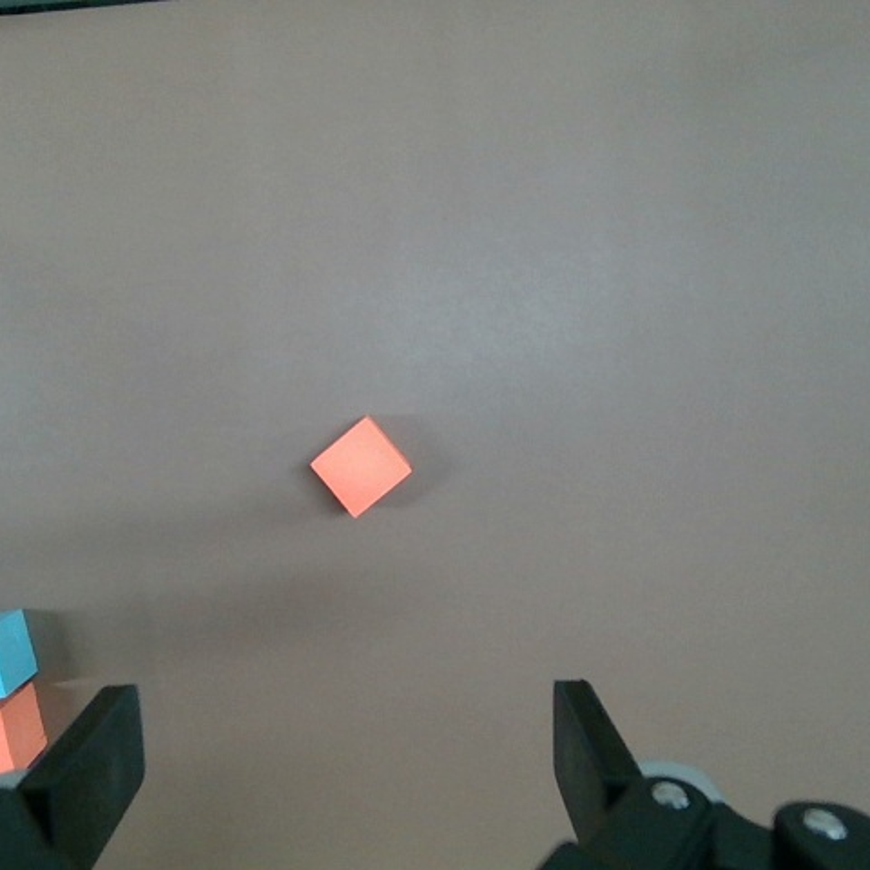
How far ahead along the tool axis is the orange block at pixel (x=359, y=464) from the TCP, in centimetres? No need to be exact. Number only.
42
